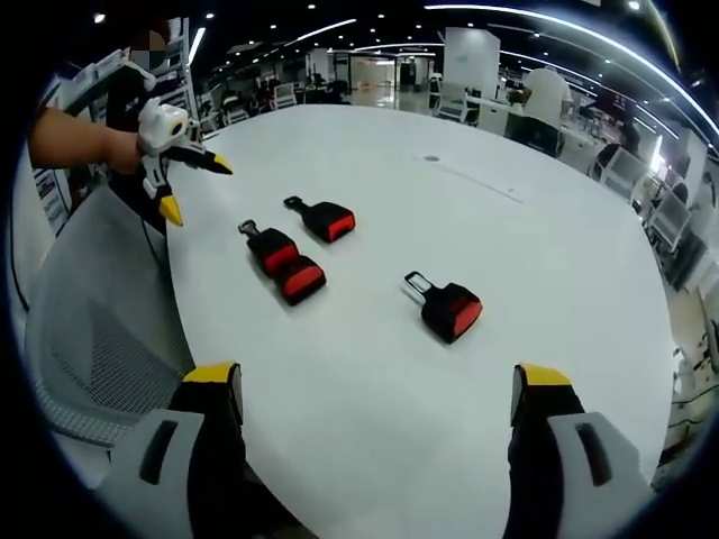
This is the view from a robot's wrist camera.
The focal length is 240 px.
Pixel 226,398 is at a depth of 3 in.
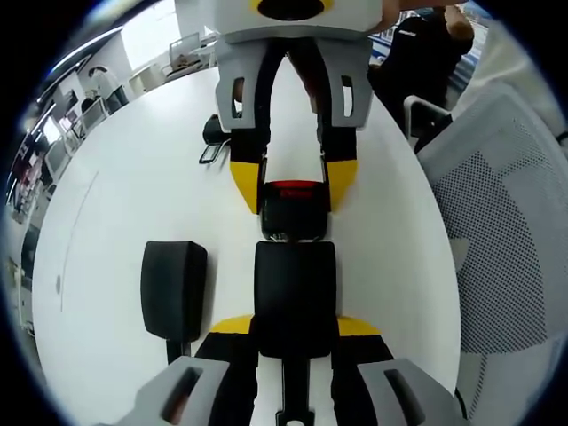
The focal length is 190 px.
Pixel 390,330 is at a depth of 4 in.
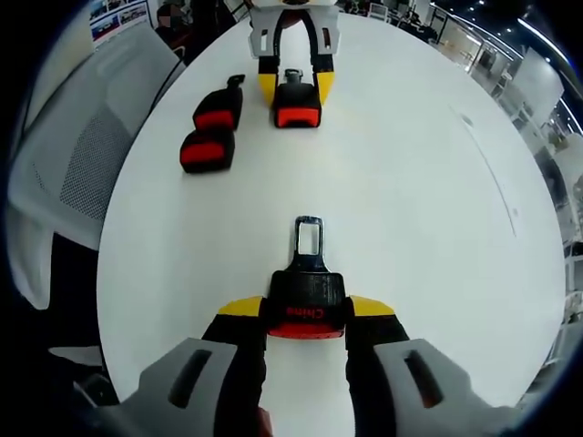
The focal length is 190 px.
Pixel 334,251 is at a depth of 6 in.
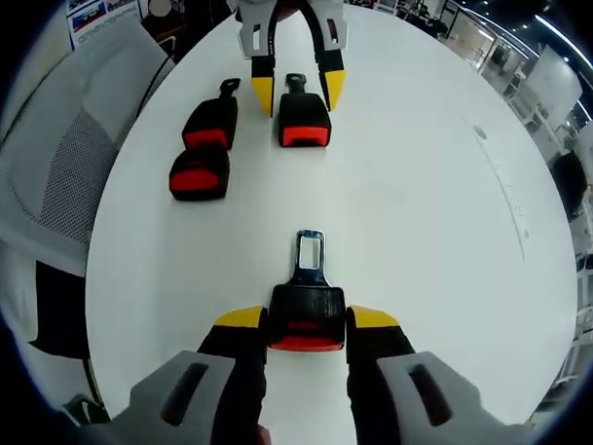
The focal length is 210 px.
Pixel 443,141 is at a depth of 10 in.
